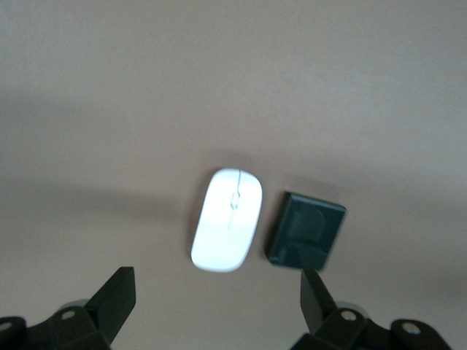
Q1. What size is the white mouse at pixel (226, 229) along its longest edge? Answer in cm.
A1. Approximately 11.2 cm

Q2. Edge to edge, how wide is the white mouse at pixel (226, 229)? Answer in cm.
A2. Approximately 5.7 cm

Q3. Estimate depth: the white mouse at pixel (226, 229). Answer in cm.
A3. Approximately 28.2 cm

